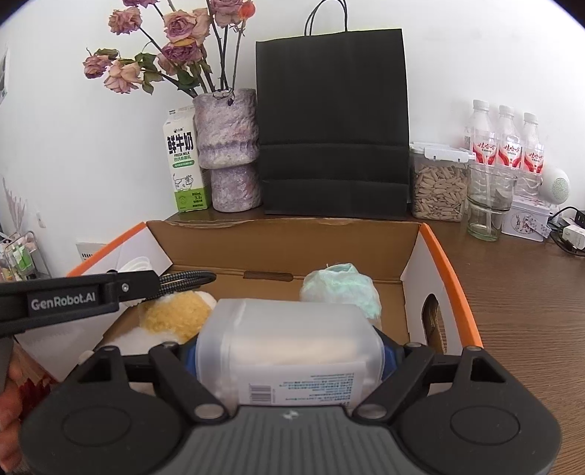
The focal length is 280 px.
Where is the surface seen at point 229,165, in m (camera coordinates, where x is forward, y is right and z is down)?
(0.489, -0.115, -0.134)

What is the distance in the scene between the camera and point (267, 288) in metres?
0.290

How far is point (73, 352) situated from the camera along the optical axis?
0.590 feet

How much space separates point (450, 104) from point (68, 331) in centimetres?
66.4

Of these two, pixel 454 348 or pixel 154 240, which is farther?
pixel 154 240

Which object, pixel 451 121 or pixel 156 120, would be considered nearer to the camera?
pixel 451 121

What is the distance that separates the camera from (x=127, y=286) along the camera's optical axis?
12.4 cm

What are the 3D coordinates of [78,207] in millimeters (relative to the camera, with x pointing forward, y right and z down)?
(859, -847, -145)

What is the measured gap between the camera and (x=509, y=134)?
1.238 ft

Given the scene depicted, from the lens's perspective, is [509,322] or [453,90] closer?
[509,322]

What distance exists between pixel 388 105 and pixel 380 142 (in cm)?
6.3

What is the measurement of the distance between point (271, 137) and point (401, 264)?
0.311 m

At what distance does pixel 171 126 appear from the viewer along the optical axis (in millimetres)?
509

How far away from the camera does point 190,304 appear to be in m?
0.180

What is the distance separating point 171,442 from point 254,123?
51.8cm

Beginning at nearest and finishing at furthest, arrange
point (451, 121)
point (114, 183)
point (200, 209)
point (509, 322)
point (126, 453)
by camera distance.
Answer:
point (126, 453)
point (509, 322)
point (451, 121)
point (200, 209)
point (114, 183)

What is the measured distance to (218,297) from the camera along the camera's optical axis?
284 millimetres

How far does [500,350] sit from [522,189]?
0.405 meters

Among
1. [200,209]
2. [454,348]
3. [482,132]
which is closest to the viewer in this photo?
[454,348]

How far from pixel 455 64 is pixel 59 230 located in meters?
1.554

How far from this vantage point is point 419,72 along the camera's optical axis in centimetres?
42.2

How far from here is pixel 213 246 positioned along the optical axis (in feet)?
1.027

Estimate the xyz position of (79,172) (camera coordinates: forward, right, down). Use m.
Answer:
(0.783, -0.781, -0.262)
